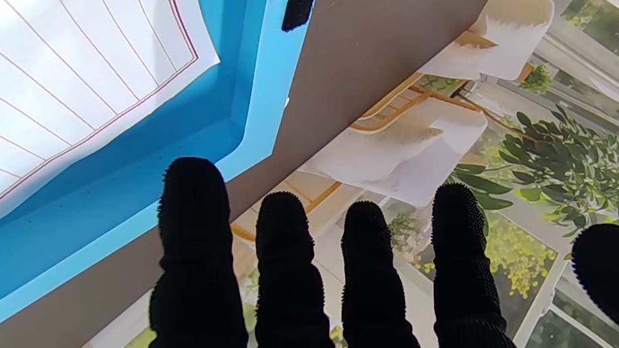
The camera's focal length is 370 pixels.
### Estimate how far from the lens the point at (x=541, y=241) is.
around 54.2 cm

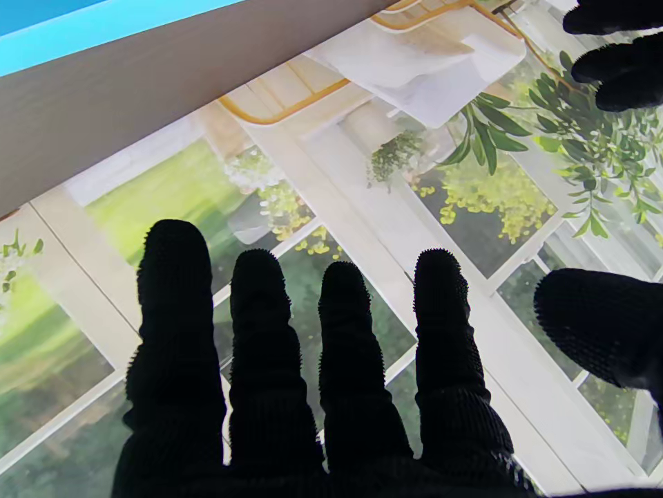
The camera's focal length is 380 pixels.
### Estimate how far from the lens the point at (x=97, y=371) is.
around 43.7 cm

